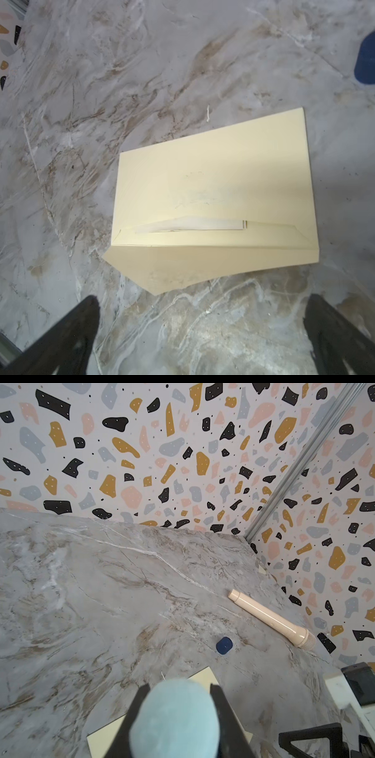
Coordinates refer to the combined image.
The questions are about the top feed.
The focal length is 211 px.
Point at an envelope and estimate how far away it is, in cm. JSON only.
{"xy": [213, 182], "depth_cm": 20.5}
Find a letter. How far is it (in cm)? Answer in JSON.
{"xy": [189, 225], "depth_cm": 20.7}
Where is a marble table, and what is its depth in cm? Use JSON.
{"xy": [231, 344], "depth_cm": 16.9}
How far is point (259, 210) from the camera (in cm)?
17.9
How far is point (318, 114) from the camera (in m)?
0.175
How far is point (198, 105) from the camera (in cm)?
23.5
